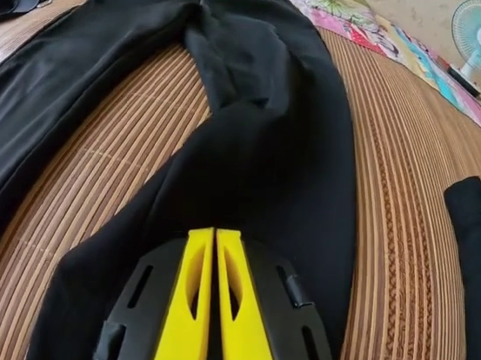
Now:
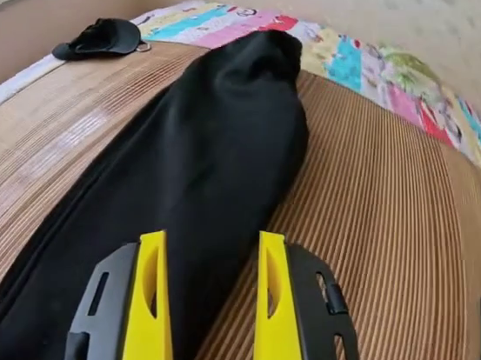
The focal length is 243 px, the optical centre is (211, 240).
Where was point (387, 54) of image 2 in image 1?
out of view
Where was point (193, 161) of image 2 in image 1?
[61, 71]
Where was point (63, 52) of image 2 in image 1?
out of view
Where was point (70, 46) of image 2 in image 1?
out of view
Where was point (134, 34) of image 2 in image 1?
out of view
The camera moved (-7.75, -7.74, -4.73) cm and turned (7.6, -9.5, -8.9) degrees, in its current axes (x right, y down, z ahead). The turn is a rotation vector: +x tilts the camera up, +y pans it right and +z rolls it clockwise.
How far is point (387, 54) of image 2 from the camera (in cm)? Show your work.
Same point in image 1: out of view, so can't triangulate
Depth ≈ 67.3 cm
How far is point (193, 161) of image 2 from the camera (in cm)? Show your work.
Same point in image 1: (61, 71)
Lens distortion: too large to triangulate
Depth ≈ 29.2 cm
